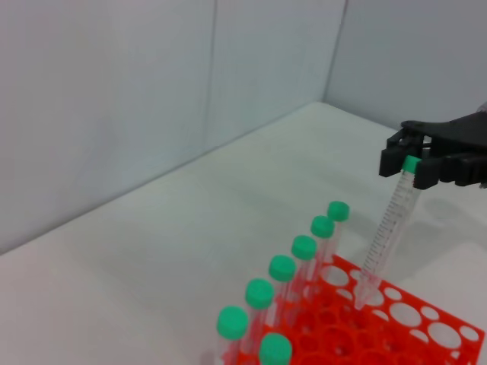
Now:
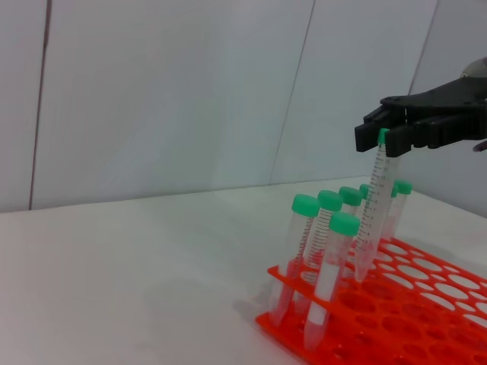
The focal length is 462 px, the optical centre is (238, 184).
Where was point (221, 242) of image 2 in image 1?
[154, 280]
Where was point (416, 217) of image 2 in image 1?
[359, 164]
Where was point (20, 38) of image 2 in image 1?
out of view
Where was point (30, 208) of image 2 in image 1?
out of view
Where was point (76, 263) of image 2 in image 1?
out of view
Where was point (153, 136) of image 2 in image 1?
[55, 164]
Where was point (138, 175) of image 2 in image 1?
[49, 206]
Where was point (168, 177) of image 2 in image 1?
[86, 194]
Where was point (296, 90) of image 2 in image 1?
[218, 53]
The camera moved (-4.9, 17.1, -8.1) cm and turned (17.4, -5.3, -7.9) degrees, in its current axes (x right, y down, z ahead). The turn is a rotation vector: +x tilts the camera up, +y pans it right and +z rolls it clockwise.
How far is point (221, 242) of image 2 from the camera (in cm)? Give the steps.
Match in image 1: (154, 280)
Lens distortion: small
With the camera's turn undone = (154, 280) rotated by (-17.4, 5.3, 7.9) degrees = (167, 427)
Shift in y = 427 − 242 = 185 px
Pixels from centre = 427 − 184 = 243 px
Depth = (focal length × move down − pixels from centre × move ahead) / shift = (462 × 17.1 − 243 × (-8.1)) / 185 = (7900.2 − (-1968.3)) / 185 = 9868.5 / 185 = 53.3 cm
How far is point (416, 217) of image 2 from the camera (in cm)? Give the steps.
Match in image 1: (359, 164)
Lens distortion: small
With the camera's turn undone = (359, 164) rotated by (-17.4, 5.3, 7.9) degrees = (404, 330)
Shift in y = 330 − 217 = 113 px
Pixels from centre = 330 − 184 = 146 px
Depth = (focal length × move down − pixels from centre × move ahead) / shift = (462 × 17.1 − 146 × (-8.1)) / 113 = (7900.2 − (-1182.6)) / 113 = 9082.8 / 113 = 80.4 cm
